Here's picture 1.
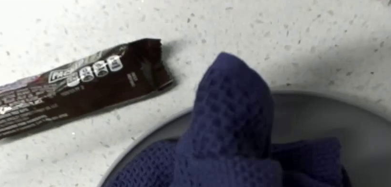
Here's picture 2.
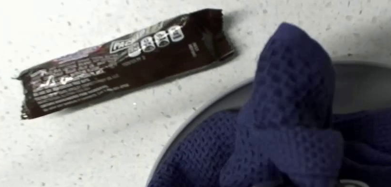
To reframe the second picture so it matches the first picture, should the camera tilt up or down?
Up.
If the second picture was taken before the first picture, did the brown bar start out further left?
No.
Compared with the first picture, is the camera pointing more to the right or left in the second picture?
Left.
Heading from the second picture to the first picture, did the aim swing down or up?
Up.
